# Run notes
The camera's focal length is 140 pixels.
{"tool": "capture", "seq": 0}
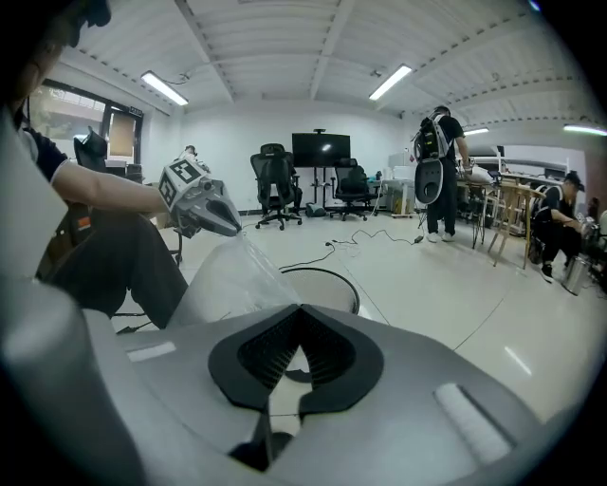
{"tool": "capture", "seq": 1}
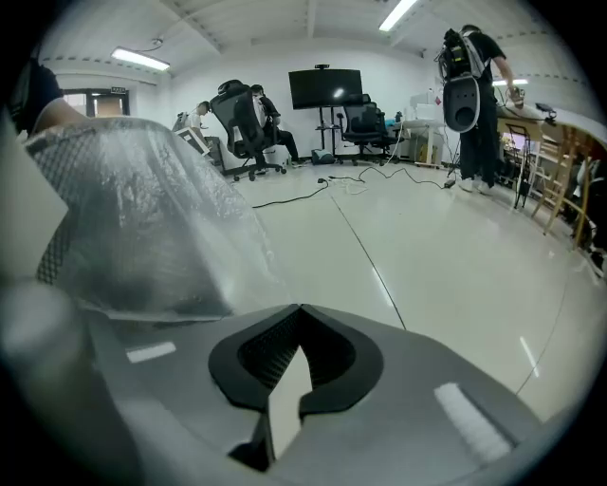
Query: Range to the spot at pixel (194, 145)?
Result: Roughly 0.19 m.
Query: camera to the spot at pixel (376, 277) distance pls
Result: Roughly 0.27 m.
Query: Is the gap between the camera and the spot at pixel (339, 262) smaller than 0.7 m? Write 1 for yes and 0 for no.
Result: 1
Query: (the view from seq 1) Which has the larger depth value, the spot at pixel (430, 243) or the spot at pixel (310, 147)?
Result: The spot at pixel (310, 147).
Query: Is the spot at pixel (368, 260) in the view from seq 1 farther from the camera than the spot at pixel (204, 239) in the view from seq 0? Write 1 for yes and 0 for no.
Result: 0
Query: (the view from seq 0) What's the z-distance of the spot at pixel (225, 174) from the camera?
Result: Roughly 2.85 m.
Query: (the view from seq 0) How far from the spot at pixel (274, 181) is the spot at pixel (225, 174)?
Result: Roughly 1.90 m.
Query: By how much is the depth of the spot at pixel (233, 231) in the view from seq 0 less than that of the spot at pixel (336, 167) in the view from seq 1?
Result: 1.46 m.
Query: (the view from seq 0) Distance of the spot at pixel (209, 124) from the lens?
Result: Roughly 2.41 m.
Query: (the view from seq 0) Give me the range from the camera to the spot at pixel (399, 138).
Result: Roughly 2.93 m.
